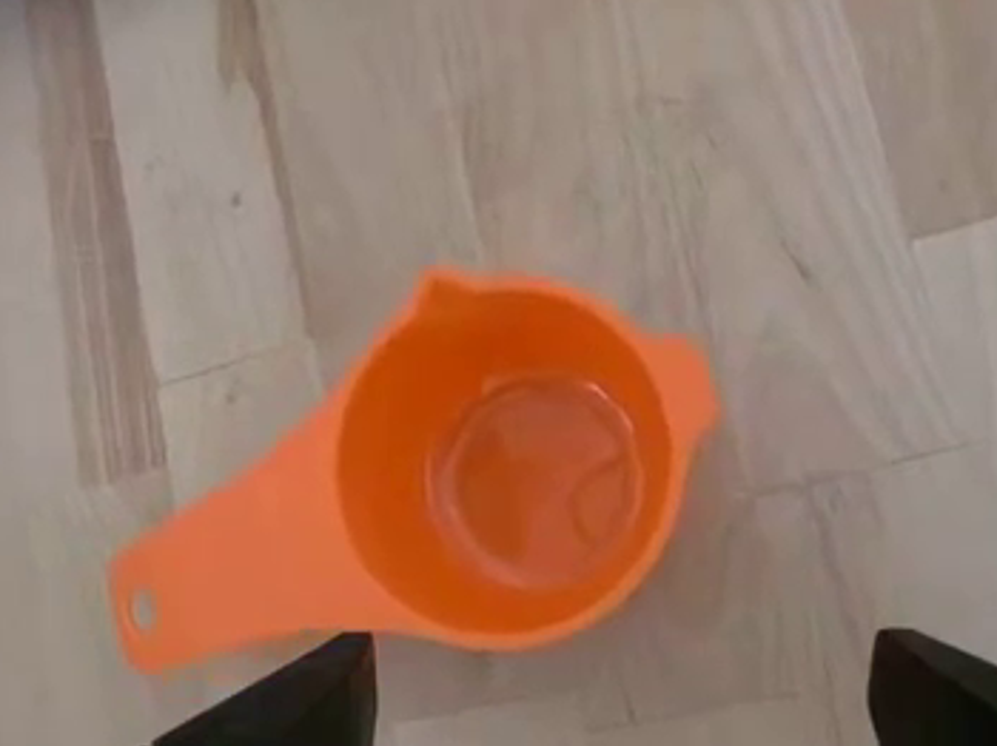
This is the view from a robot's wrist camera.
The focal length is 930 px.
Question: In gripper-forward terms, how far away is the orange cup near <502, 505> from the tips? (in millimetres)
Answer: 105 millimetres

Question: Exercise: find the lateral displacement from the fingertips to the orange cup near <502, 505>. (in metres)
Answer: left by 0.018 metres

